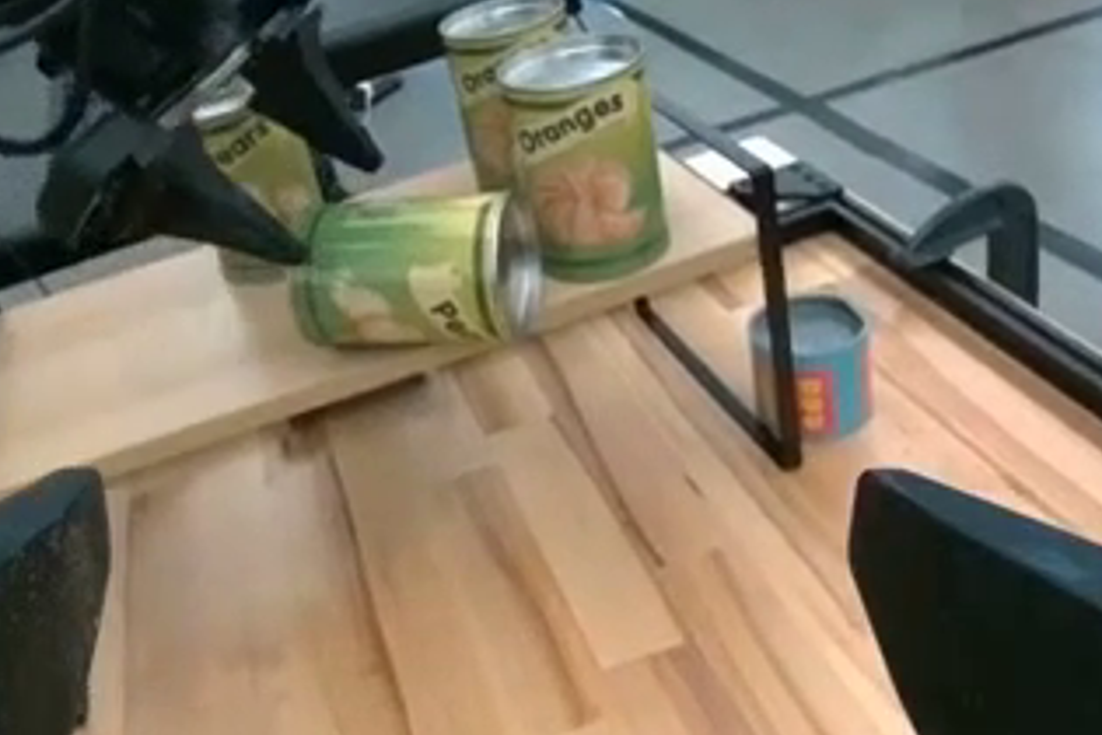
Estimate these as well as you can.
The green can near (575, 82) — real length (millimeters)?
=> 113 mm.
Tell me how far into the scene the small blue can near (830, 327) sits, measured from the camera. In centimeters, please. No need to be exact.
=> It's roughly 62 cm from the lens.
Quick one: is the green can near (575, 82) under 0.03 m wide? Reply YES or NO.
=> NO
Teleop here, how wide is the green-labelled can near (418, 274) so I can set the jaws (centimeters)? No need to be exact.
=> 6 cm or so.
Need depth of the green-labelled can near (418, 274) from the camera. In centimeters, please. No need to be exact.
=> Maybe 49 cm.
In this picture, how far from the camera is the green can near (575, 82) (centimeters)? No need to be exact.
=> It's about 50 cm away.
